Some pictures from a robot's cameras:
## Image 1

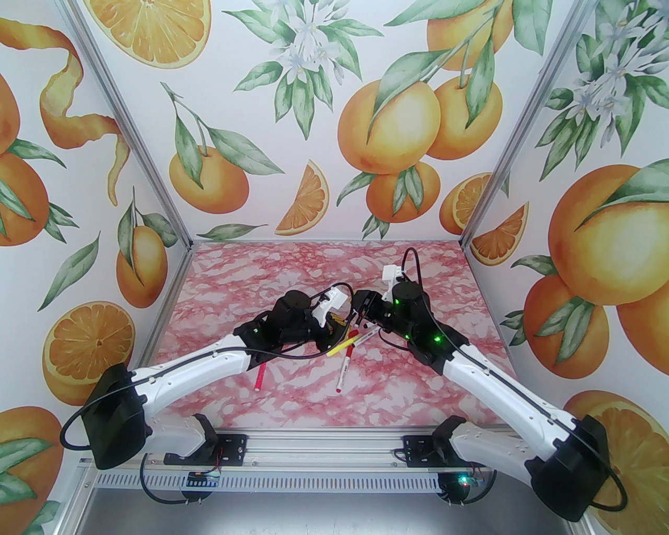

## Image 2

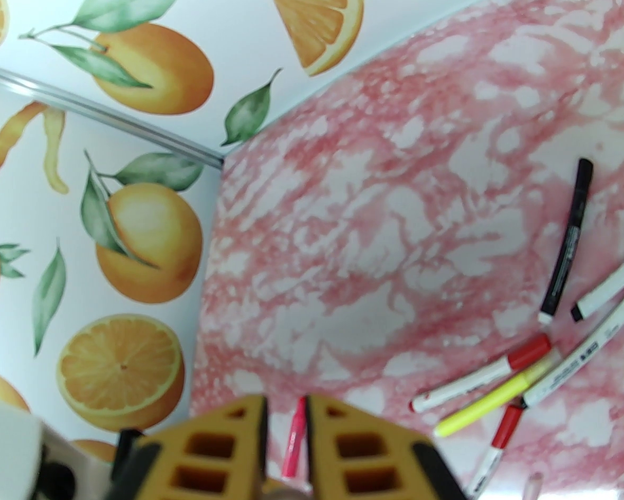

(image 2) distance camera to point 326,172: 50.6 centimetres.
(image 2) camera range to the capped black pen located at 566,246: 22.6 centimetres.
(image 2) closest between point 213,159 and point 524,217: Point 524,217.
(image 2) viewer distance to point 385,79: 45.6 centimetres.
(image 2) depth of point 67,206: 61.1 centimetres.
